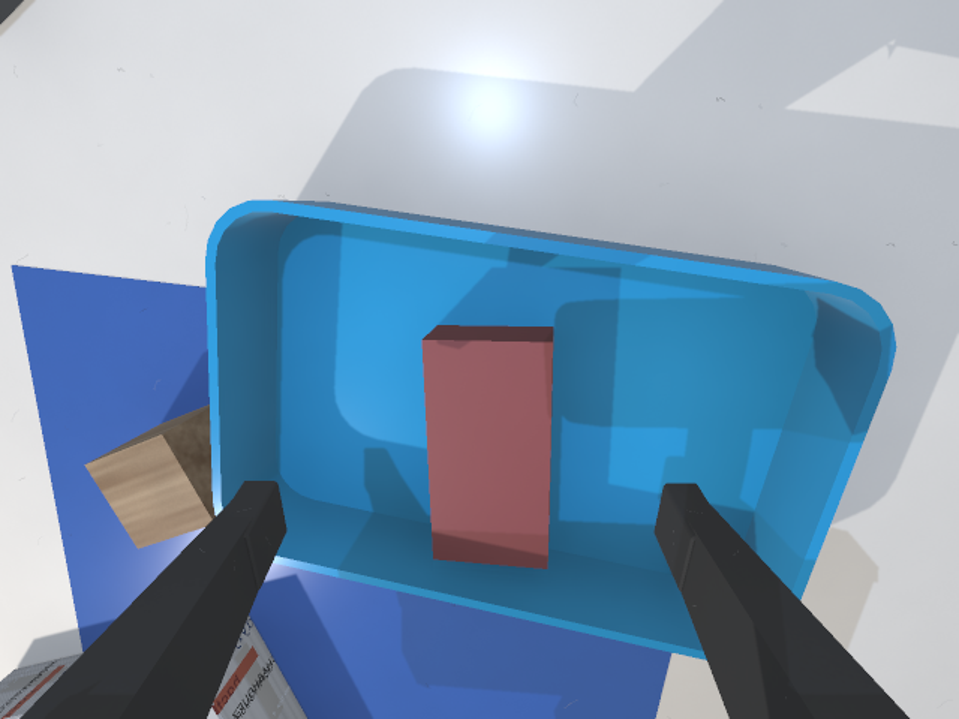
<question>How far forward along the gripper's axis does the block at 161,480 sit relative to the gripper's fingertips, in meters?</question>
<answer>About 0.039 meters.</answer>
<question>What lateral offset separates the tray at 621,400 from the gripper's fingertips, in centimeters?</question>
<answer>5.1 centimeters to the right.</answer>
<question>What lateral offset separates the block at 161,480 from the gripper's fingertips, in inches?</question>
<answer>4.2 inches to the left.</answer>
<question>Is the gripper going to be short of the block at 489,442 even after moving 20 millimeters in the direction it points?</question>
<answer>Yes.</answer>
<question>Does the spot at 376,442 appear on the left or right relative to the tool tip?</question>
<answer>Left.</answer>
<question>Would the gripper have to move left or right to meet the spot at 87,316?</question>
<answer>Left.</answer>
